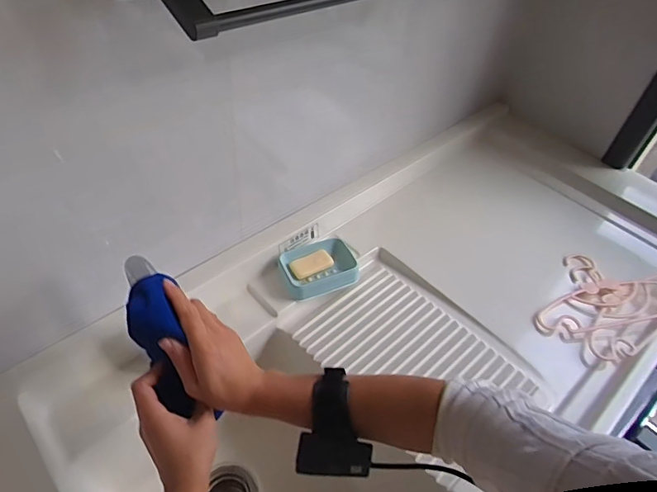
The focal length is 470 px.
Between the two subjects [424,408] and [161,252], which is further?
[161,252]

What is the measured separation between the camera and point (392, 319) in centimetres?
79.0

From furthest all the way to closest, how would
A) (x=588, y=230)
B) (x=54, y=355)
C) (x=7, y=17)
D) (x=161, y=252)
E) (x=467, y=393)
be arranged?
1. (x=588, y=230)
2. (x=161, y=252)
3. (x=54, y=355)
4. (x=7, y=17)
5. (x=467, y=393)

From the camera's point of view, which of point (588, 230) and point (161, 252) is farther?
point (588, 230)

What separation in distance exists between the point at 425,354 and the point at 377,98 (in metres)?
0.769

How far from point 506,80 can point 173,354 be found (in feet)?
3.021

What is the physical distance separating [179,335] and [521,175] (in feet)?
2.777

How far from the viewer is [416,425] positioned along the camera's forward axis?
42.3 centimetres

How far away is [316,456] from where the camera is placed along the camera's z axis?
1.630ft

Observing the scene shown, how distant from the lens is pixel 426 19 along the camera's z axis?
1.041 metres

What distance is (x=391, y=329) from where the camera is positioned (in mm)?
784

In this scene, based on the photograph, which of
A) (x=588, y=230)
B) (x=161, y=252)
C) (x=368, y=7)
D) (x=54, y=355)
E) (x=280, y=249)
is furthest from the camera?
(x=368, y=7)

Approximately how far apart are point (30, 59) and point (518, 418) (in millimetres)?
662

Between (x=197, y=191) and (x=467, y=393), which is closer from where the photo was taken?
(x=467, y=393)

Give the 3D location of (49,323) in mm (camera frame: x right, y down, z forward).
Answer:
(-366, 101, 609)

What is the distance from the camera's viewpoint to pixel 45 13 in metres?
0.563

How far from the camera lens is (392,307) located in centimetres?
79.9

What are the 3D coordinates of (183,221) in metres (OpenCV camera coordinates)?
(-0.230, -0.039, 0.734)

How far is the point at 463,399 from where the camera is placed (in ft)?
1.340

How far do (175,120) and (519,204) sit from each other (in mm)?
785

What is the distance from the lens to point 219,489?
30.27 inches

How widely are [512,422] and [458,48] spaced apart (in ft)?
2.901

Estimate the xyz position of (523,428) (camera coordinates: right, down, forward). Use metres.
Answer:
(0.147, 0.138, 0.352)
